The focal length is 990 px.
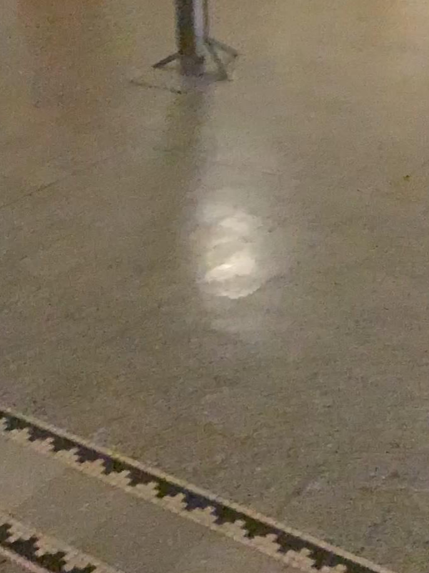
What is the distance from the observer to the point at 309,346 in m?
2.83

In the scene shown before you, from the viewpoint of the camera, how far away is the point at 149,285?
319 centimetres

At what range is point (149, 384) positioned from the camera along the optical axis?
8.79ft

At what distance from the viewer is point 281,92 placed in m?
4.95

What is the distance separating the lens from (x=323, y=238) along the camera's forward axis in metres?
3.47

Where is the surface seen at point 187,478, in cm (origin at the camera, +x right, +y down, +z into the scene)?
(-6, 44, 232)

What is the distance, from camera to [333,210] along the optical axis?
368cm

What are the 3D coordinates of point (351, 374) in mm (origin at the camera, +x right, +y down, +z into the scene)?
(369, 236, 2697)

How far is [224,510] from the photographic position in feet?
7.27

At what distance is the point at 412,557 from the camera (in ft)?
6.78

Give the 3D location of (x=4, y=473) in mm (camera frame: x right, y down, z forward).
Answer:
(-495, 439, 2347)

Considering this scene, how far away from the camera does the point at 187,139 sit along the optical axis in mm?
4405
